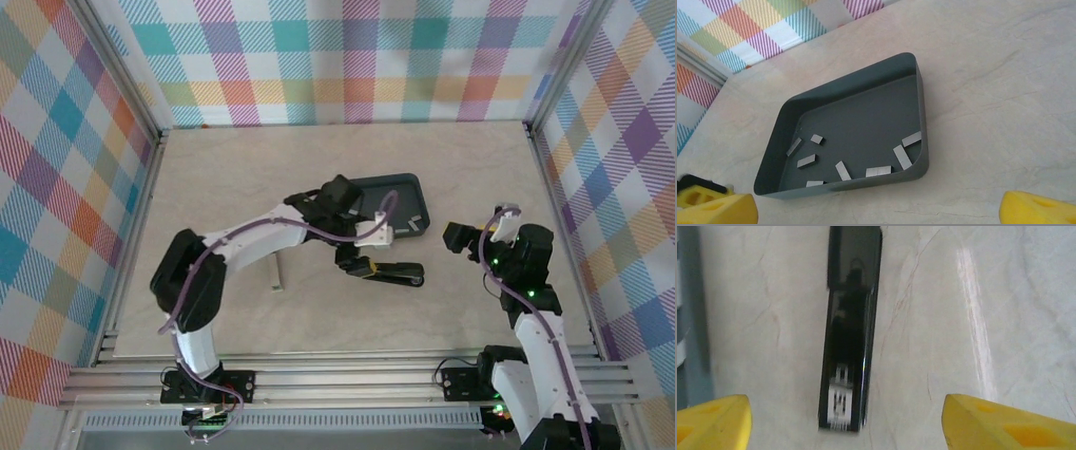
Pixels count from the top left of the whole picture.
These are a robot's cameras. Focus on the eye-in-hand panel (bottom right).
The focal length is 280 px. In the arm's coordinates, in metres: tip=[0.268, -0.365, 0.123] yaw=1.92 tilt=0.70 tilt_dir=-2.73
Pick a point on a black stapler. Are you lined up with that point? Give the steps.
Black stapler: pixel (851, 310)
Going straight down, the gripper lands at: (852, 394)
Error right in the image ≈ 0.001 m
Error up in the image ≈ 0.047 m
Image right, in the arm's axes = (cos(yaw), sin(yaw)) = (cos(1.92), sin(1.92)) = (-0.342, 0.940)
Image up, in the arm's axes = (-sin(yaw), cos(yaw)) = (-0.940, -0.342)
Move = error right · image right + error up · image up = 0.001 · (-0.342, 0.940) + 0.047 · (-0.940, -0.342) = (-0.045, -0.015) m
Goal = tip + move = (0.268, -0.365) + (-0.045, -0.015) = (0.223, -0.380) m
Length of the move = √((-0.045)² + (-0.015)²) = 0.047 m
Lined up (within 0.02 m)? 0.047 ≥ 0.02, so no
